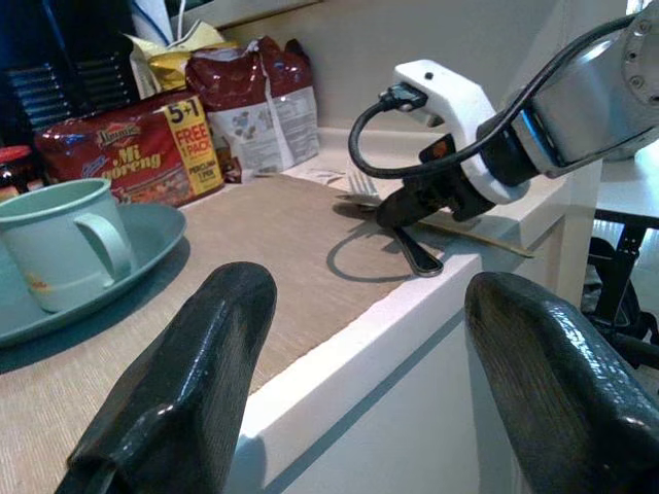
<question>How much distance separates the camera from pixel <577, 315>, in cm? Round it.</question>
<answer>7 cm</answer>
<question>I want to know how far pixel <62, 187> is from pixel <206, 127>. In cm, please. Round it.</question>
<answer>22 cm</answer>
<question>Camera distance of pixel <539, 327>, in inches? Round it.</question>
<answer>3 in</answer>
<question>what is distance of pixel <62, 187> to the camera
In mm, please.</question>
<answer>341 mm</answer>
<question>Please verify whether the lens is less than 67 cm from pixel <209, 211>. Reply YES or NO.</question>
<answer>YES</answer>
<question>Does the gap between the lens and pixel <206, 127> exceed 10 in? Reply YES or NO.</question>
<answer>YES</answer>
